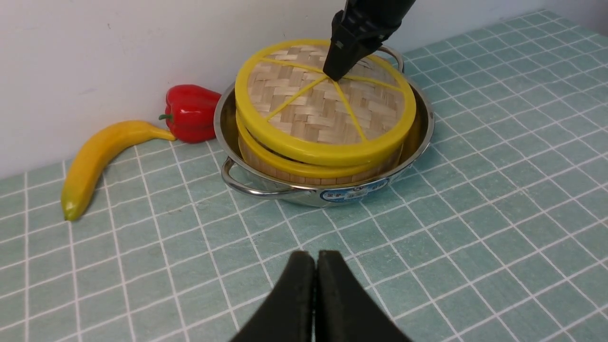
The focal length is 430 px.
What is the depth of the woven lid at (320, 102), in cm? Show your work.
Actual size ≈ 21.5 cm
Opposite edges: (237, 77), (408, 130)
Size in pixels = sqrt((408 - 237)^2 + (130 - 77)^2) = 179 px
Distance from the camera = focal length * actual size / size in pixels = 430 * 21.5 / 179 = 51.6 cm
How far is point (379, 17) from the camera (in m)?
0.412
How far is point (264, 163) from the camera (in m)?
0.490
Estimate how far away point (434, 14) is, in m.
0.756
